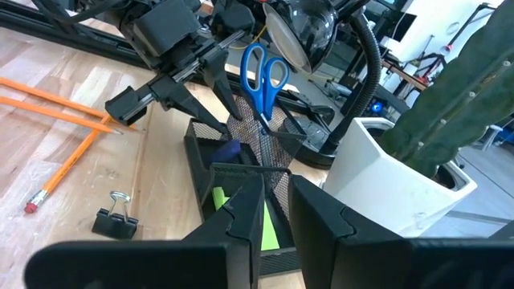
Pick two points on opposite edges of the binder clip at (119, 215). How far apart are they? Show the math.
True span ≈ 3.3 cm
Opposite edges: (98, 209), (138, 221)
Span in the image = sqrt((138 - 98)^2 + (221 - 209)^2) = 42 px
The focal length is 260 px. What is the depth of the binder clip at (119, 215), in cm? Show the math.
Depth = focal length * true span / span in the image = 260 * 3.3 / 42 = 20.4 cm
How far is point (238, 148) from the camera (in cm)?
32.5
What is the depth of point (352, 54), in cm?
428.5
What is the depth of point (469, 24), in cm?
325.3
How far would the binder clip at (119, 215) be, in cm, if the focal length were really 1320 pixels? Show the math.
Depth = focal length * true span / span in the image = 1320 * 3.3 / 42 = 103.7 cm
